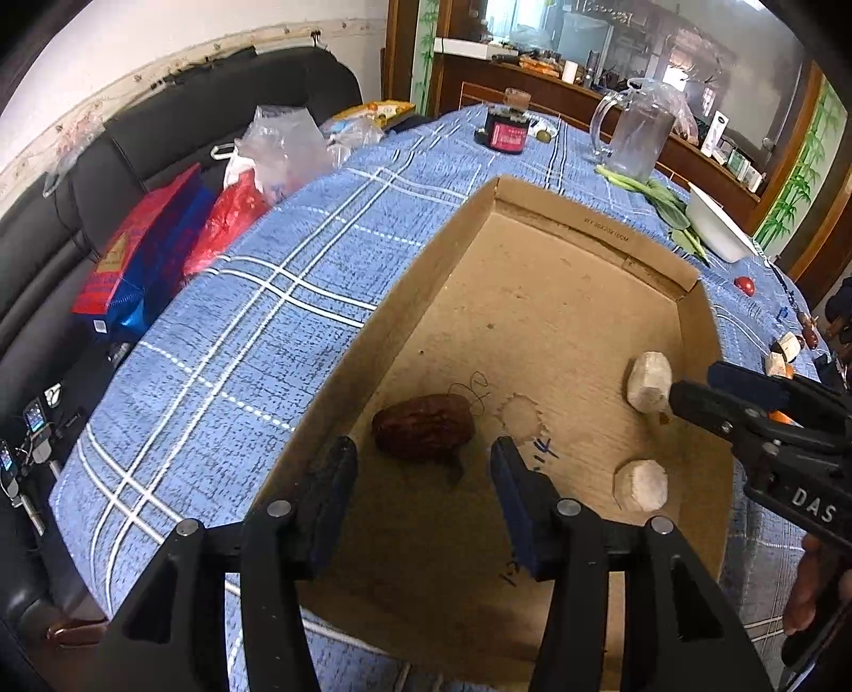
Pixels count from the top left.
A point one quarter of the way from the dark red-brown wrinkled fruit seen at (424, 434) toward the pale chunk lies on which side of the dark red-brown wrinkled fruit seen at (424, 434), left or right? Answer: right
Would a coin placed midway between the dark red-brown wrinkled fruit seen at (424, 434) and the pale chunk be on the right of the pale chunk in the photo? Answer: no
